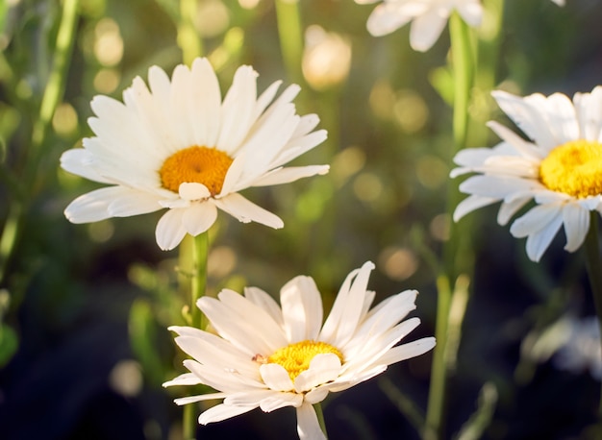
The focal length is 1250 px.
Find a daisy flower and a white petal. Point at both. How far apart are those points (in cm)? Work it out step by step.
Daisy flower: at (189, 151), depth: about 33.9 cm
White petal: at (110, 205), depth: about 30.8 cm
Difference in the image plane: about 2.3 cm
Depth difference = 33.9 - 30.8 = 3.1 cm
Straight-line distance = sqrt(difference in the image plane^2 + depth difference^2) = sqrt(2.3^2 + 3.1^2) = 3.9 cm
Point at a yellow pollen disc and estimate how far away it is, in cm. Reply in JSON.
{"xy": [195, 168], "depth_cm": 33.3}
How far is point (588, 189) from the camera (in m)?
0.323
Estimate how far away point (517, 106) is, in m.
0.342
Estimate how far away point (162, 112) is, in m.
0.338
